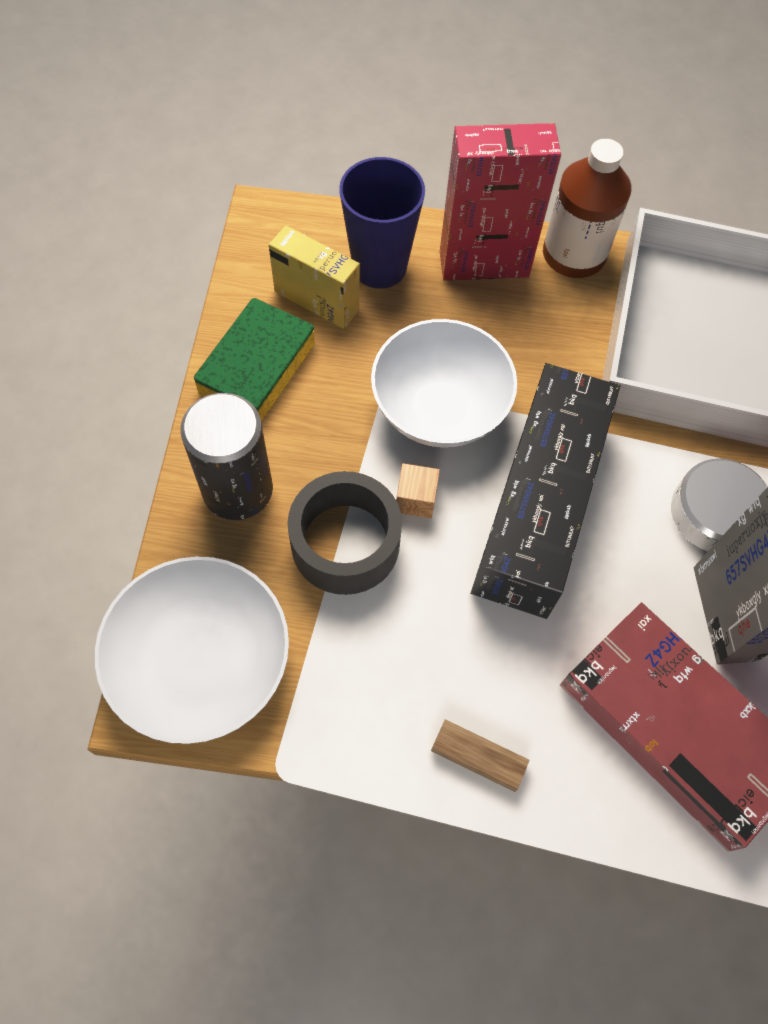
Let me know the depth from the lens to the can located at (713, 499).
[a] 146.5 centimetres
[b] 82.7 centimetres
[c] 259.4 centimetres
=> [b] 82.7 centimetres
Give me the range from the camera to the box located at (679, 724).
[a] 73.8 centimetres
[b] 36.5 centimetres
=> [a] 73.8 centimetres
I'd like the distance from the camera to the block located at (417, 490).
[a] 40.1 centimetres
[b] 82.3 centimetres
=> [b] 82.3 centimetres
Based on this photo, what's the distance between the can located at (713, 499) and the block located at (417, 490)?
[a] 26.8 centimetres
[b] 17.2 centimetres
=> [a] 26.8 centimetres
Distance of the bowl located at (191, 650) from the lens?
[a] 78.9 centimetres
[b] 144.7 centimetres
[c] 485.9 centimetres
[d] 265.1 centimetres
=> [a] 78.9 centimetres
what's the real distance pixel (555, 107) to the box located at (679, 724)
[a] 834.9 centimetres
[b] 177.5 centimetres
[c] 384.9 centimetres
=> [b] 177.5 centimetres
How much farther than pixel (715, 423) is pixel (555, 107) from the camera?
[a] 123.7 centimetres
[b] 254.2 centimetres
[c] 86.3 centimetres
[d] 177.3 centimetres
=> [a] 123.7 centimetres
